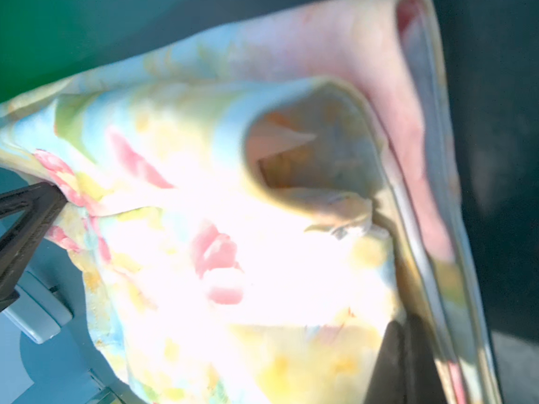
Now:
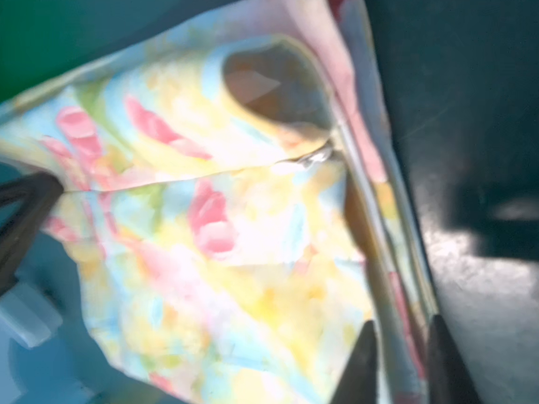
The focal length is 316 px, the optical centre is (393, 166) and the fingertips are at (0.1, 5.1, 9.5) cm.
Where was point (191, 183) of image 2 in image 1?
[192, 219]
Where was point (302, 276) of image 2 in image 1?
[329, 344]
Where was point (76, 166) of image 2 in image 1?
[74, 180]
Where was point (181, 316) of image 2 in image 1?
[184, 351]
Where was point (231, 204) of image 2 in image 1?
[241, 251]
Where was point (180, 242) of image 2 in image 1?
[182, 280]
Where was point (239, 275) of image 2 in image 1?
[245, 335]
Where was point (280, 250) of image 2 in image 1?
[299, 314]
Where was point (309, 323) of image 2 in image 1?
[333, 402]
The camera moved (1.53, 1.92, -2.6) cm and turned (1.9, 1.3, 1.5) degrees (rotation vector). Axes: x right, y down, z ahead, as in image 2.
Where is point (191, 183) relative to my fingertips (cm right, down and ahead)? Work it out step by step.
In image 1: (192, 219)
Lens distortion: small
With the camera's turn undone = (192, 219) rotated by (-1.9, -1.3, -1.5) degrees = (182, 236)
Parallax in y = 236 − 183 = 53 px
Pixels from centre = 236 − 166 = 70 px
Depth = (focal length × move down − pixels from centre × move ahead) ÷ parallax = (316 × 1.92 − 70 × (-2.6)) ÷ 53 = (606.72 − (-182)) ÷ 53 = 788.72 ÷ 53 = 14.9 cm
Right of the camera = (x − centre x) × depth ÷ focal length = (191 − 393) × 14.9 ÷ 316 = -9.5 cm
Down from the camera = (y − centre y) × depth ÷ focal length = (183 − 166) × 14.9 ÷ 316 = 0.8 cm
From the fingertips = (right, down, depth) − fingertips = (-9.5, 0.8, 14.9) − (0.1, 5.1, 9.5) = (-9.6, -4.3, 5.4) cm
Between the fingers? no
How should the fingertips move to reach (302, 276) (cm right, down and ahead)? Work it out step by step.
In image 1: (329, 344)
Lens distortion: small
With the camera's turn undone = (329, 344) rotated by (-1.9, -1.3, -1.5) degrees = (325, 361)
Parallax in y = 361 − 276 = 85 px
Pixels from centre = 361 − 166 = 195 px
Depth = (focal length × move down − pixels from centre × move ahead) ÷ parallax = (316 × 1.92 − 195 × (-2.6)) ÷ 85 = (606.72 − (-507)) ÷ 85 = 1113.72 ÷ 85 = 13.1 cm
Right of the camera ≈ -3.8 cm
Down from the camera ≈ 4.2 cm
From the fingertips = (right, down, depth) − fingertips = (-3.8, 4.2, 13.1) − (0.1, 5.1, 9.5) = (-3.9, -0.9, 3.6) cm
Between the fingers? no
